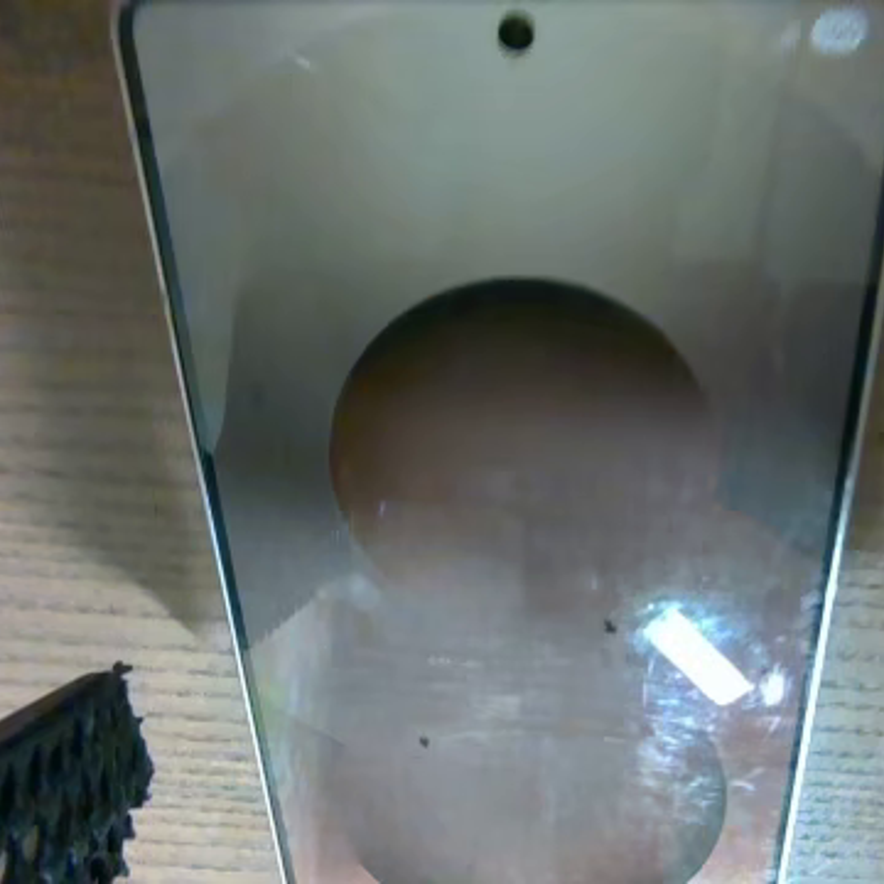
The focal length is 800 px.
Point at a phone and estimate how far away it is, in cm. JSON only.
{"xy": [521, 212], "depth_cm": 8.9}
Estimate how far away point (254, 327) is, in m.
0.094
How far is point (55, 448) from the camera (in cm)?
10.2
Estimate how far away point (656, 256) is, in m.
0.091
